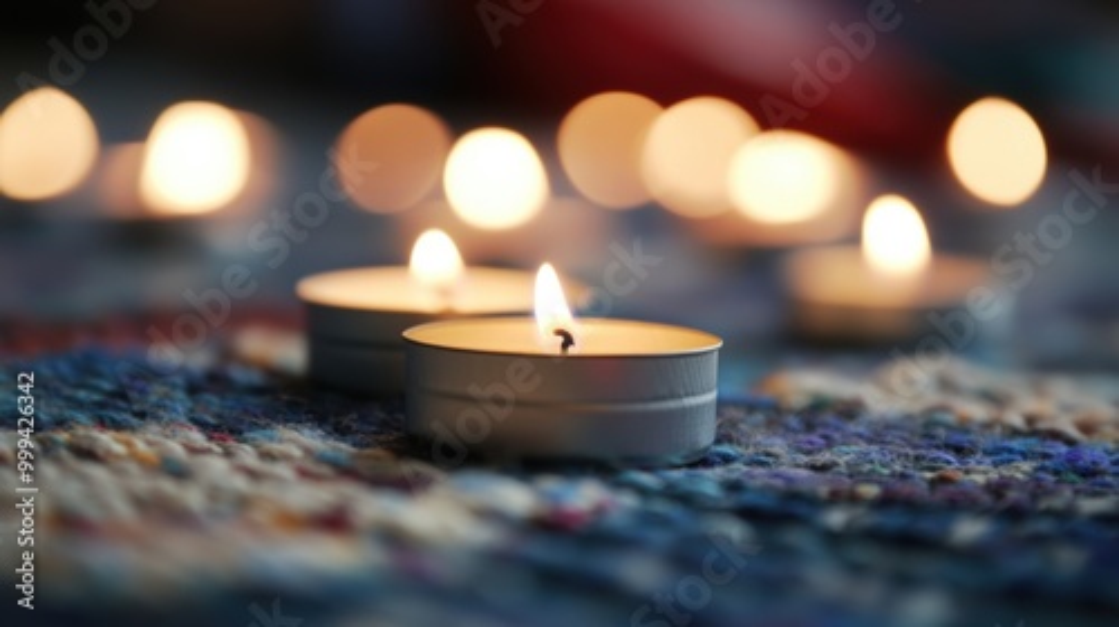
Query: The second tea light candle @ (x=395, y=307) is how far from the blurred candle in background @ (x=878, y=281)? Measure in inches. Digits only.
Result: 4.9
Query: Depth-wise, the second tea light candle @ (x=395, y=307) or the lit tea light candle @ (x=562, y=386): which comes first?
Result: lit tea light candle
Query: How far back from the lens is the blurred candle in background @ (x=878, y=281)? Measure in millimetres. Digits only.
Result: 393
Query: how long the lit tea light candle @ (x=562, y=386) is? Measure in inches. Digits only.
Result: 1.4
